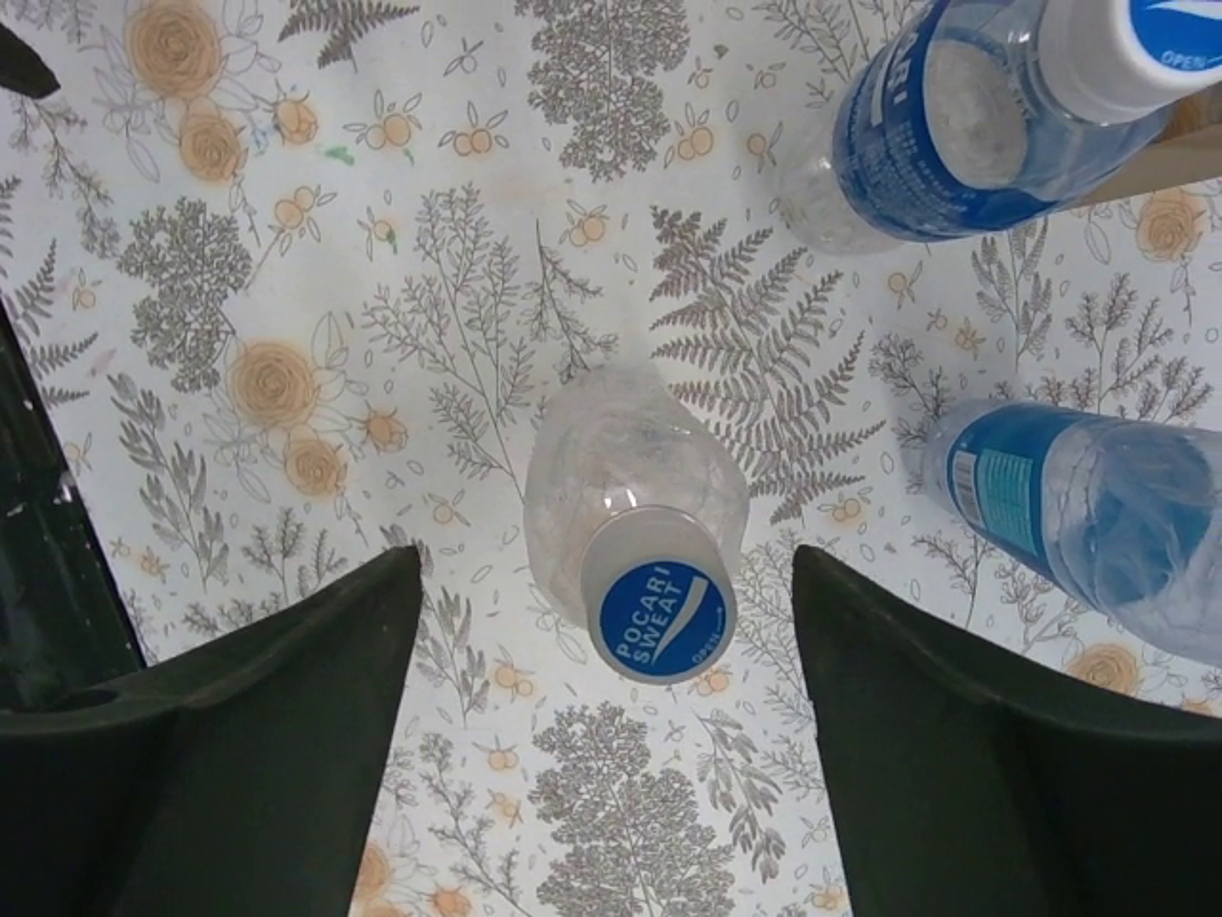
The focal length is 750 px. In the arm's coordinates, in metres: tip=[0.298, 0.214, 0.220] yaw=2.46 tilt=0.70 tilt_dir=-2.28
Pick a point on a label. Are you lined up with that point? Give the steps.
Label: pixel (663, 610)
Going straight down, the gripper lands at: (604, 563)
Gap right in the picture: about 0.010 m
Gap up in the picture: about -0.005 m
Picture right, in the arm's axes = (cos(yaw), sin(yaw)) = (cos(2.46), sin(2.46)) = (-0.777, 0.630)
Picture up, in the arm's axes = (-sin(yaw), cos(yaw)) = (-0.630, -0.777)
Move = gap right * picture right + gap up * picture up = 0.010 * (-0.777, 0.630) + (-0.005) * (-0.630, -0.777) = (-0.005, 0.010) m
New position = tip + move = (0.298, 0.214) + (-0.005, 0.010) = (0.293, 0.224) m
Distance to move = sqrt((-0.005)^2 + 0.010^2) = 0.011 m
Lined up (within 0.02 m)? 0.011 < 0.02, so yes
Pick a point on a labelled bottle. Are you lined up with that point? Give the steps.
Labelled bottle: pixel (1104, 505)
Going straight down, the gripper lands at: (604, 563)
Gap right in the picture: about 0.150 m
Gap up in the picture: about -0.006 m, ignoring height (the point only appears above the landing spot because of the viewpoint)
Picture right, in the arm's axes = (cos(yaw), sin(yaw)) = (cos(2.46), sin(2.46)) = (-0.777, 0.630)
Picture up, in the arm's axes = (-sin(yaw), cos(yaw)) = (-0.630, -0.777)
Move = gap right * picture right + gap up * picture up = 0.150 * (-0.777, 0.630) + (-0.006) * (-0.630, -0.777) = (-0.113, 0.099) m
New position = tip + move = (0.298, 0.214) + (-0.113, 0.099) = (0.185, 0.313) m
Distance to move = sqrt((-0.113)^2 + 0.099^2) = 0.150 m
Lined up (within 0.02 m)? 0.150 >= 0.02, so no
